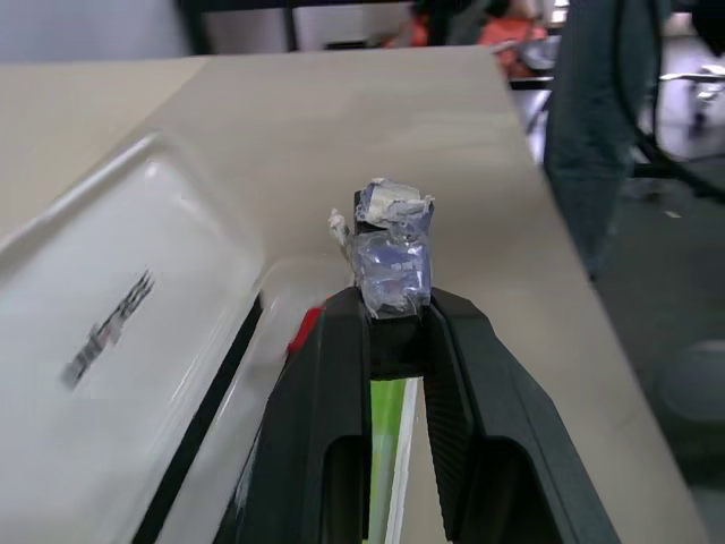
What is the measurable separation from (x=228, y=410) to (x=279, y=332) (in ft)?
0.154

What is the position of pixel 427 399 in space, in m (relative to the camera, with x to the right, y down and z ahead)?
(0.012, 0.024, 0.084)

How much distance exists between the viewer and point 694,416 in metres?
0.323

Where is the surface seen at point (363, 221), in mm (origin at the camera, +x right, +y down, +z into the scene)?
(0, -12, 100)

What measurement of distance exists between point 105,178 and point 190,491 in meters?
0.132

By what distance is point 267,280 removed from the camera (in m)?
0.261

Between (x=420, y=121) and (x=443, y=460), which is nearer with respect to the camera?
(x=443, y=460)

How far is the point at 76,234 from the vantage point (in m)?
0.170

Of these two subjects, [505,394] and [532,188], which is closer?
[505,394]

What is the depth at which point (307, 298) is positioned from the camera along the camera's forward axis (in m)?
0.246

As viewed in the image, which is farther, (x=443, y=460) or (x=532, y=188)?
(x=532, y=188)

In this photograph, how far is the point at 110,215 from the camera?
186 mm

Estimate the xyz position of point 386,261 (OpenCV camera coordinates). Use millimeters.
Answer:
(5, -3, 94)

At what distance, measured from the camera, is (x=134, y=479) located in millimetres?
164

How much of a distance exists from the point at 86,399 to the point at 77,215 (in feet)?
0.231

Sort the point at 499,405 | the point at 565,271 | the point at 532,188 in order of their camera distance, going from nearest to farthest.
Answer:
the point at 499,405
the point at 565,271
the point at 532,188

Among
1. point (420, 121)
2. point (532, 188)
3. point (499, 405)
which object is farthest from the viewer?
point (420, 121)

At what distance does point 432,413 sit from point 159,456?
0.141 meters

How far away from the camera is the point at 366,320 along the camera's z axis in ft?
0.285

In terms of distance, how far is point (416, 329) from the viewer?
0.292ft

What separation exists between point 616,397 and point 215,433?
0.566 feet

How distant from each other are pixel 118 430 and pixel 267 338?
7.9cm

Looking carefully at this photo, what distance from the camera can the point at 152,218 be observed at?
205 millimetres
